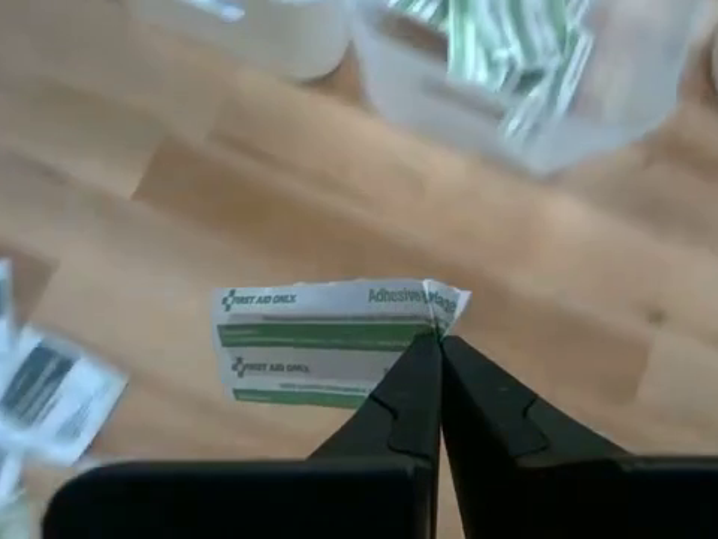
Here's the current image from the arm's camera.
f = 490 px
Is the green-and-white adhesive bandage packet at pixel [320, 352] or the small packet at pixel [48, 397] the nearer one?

The green-and-white adhesive bandage packet.

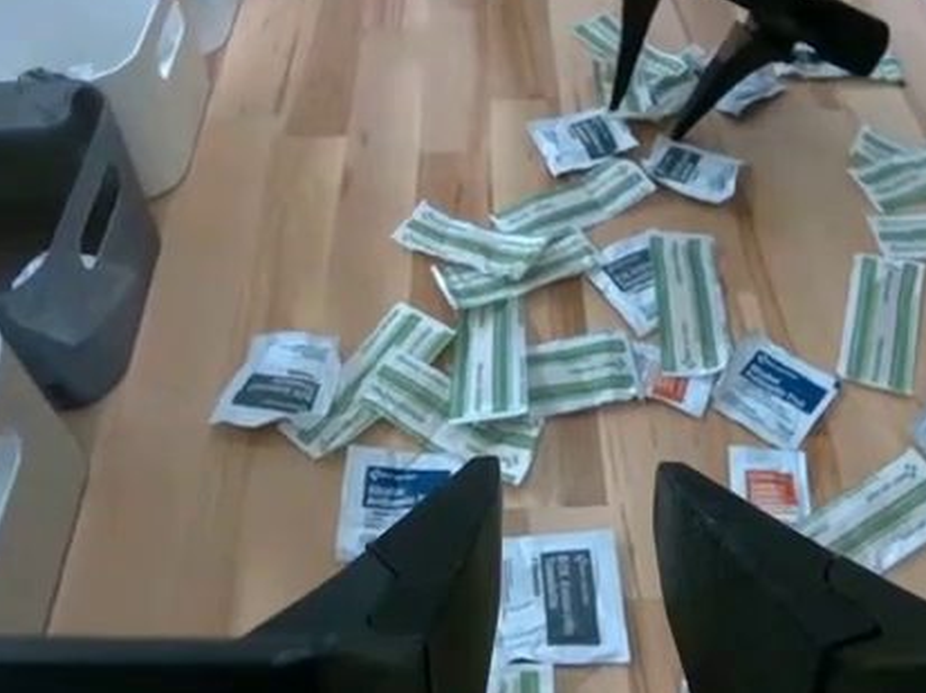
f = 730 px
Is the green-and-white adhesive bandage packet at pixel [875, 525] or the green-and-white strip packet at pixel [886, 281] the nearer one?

The green-and-white adhesive bandage packet.

